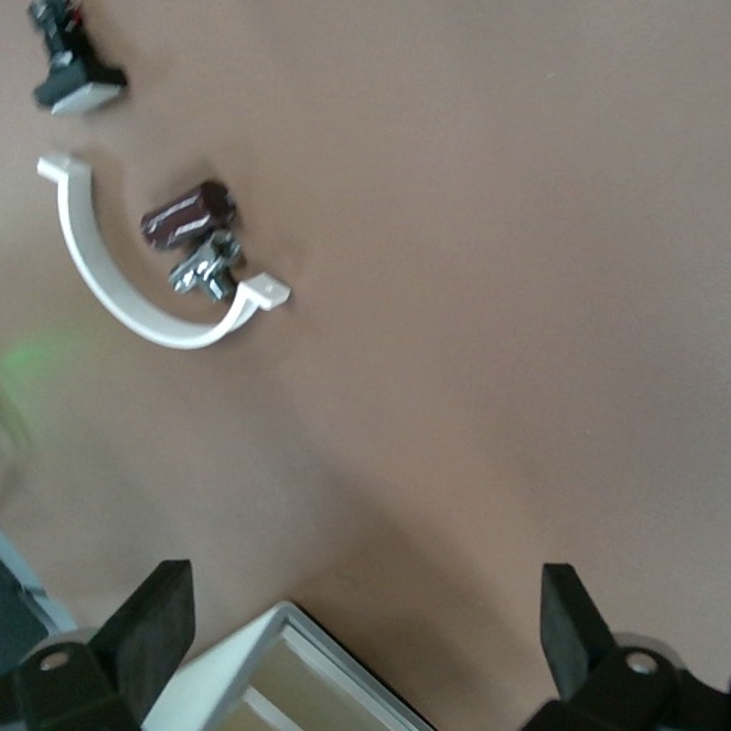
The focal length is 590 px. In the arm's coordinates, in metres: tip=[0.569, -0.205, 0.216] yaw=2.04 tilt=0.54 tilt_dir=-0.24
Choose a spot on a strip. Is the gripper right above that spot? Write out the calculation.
Strip: at (125, 296)
Where the gripper would land: (518, 312)
Offset right in the image ≈ -0.297 m
Offset up in the image ≈ -0.022 m, ignoring height (the point only appears above the landing spot because of the viewpoint)
Image right, in the arm's axes = (cos(yaw), sin(yaw)) = (cos(2.04), sin(2.04)) = (-0.452, 0.892)
Image up, in the arm's axes = (-sin(yaw), cos(yaw)) = (-0.892, -0.452)
Move = offset right × image right + offset up × image up = -0.297 × (-0.452, 0.892) + (-0.022) × (-0.892, -0.452) = (0.154, -0.255) m
Target = tip + move = (0.569, -0.205) + (0.154, -0.255) = (0.723, -0.460) m
Length of the move = √(0.154² + (-0.255)²) = 0.298 m
Lined up (within 0.02 m)? 0.298 ≥ 0.02, so no
